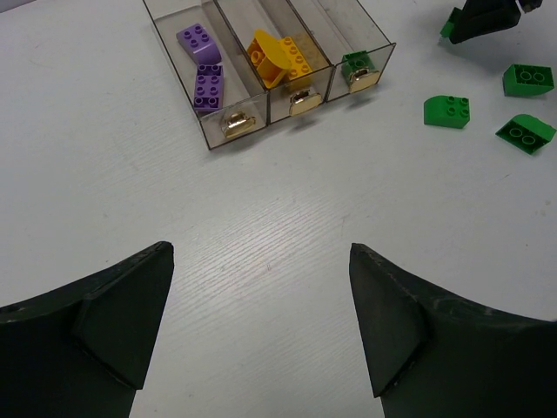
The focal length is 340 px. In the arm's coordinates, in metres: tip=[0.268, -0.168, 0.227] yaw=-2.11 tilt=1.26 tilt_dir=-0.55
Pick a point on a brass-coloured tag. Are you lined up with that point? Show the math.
Brass-coloured tag: pixel (233, 124)
Spot straight below the gripper: (260, 306)
Gap right in the picture ≈ -0.034 m
Gap up in the picture ≈ 0.187 m
Picture right, in the arm's axes = (cos(yaw), sin(yaw)) = (cos(-2.11), sin(-2.11)) = (-0.513, -0.858)
Picture up, in the arm's axes = (-sin(yaw), cos(yaw)) = (0.858, -0.513)
Move = gap right * picture right + gap up * picture up = -0.034 * (-0.513, -0.858) + 0.187 * (0.858, -0.513) = (0.178, -0.067) m
Goal = tip + move = (0.268, -0.168) + (0.178, -0.067) = (0.446, -0.235) m
Distance to move = sqrt(0.178^2 + (-0.067)^2) = 0.190 m
Lined up (within 0.02 m)? 0.190 >= 0.02, so no
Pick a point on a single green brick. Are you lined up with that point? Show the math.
Single green brick: pixel (357, 63)
Spot straight below the gripper: (260, 306)
Gap right in the picture ≈ 0.103 m
Gap up in the picture ≈ 0.258 m
Picture right, in the arm's axes = (cos(yaw), sin(yaw)) = (cos(-2.11), sin(-2.11)) = (-0.513, -0.858)
Picture up, in the arm's axes = (-sin(yaw), cos(yaw)) = (0.858, -0.513)
Move = gap right * picture right + gap up * picture up = 0.103 * (-0.513, -0.858) + 0.258 * (0.858, -0.513) = (0.169, -0.221) m
Goal = tip + move = (0.268, -0.168) + (0.169, -0.221) = (0.437, -0.389) m
Distance to move = sqrt(0.169^2 + (-0.221)^2) = 0.278 m
Lined up (within 0.02 m)? 0.278 >= 0.02, so no
